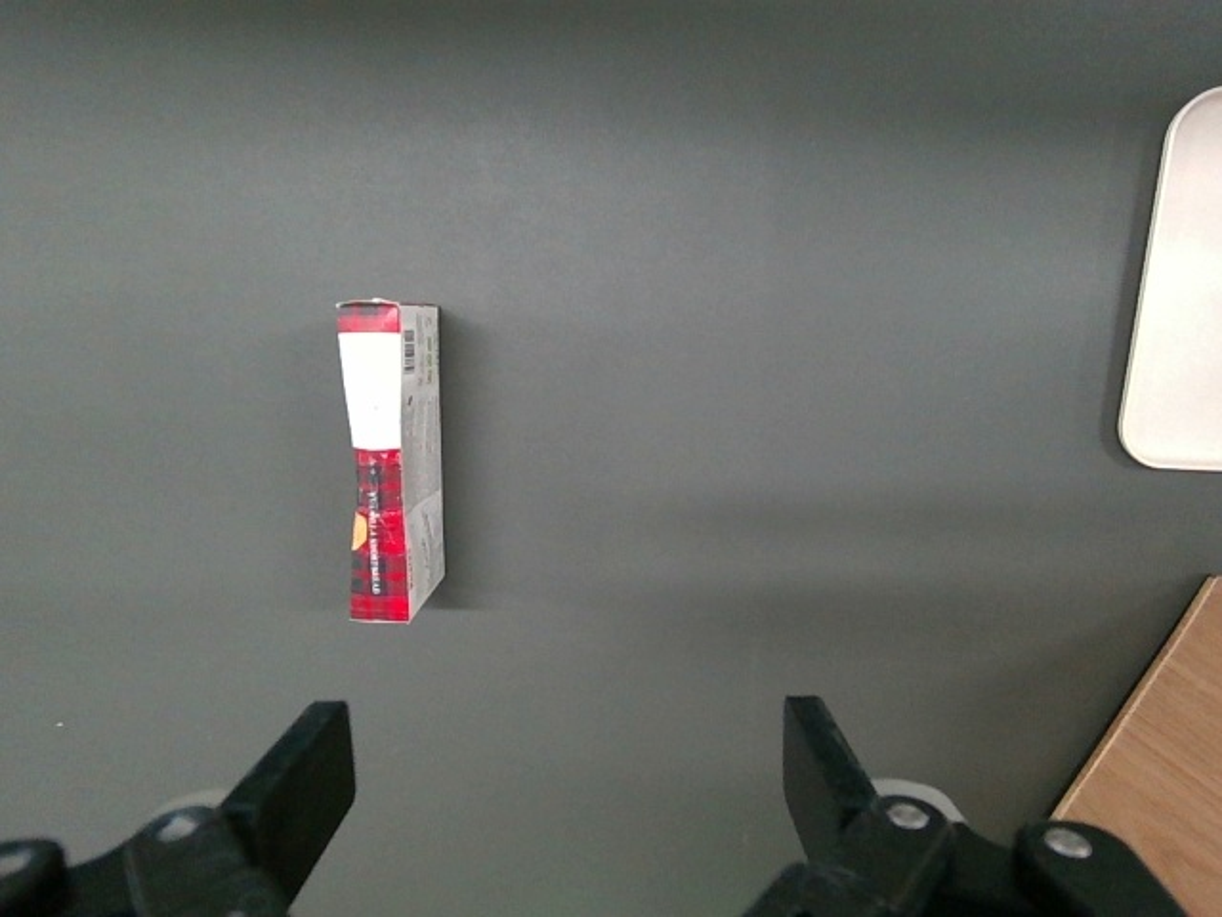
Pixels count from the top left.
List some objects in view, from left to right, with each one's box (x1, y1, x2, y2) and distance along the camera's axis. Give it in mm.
- red and white box: [338, 300, 445, 623]; 435 mm
- brown wooden board: [1054, 577, 1222, 915]; 521 mm
- white tray: [1119, 88, 1222, 470]; 536 mm

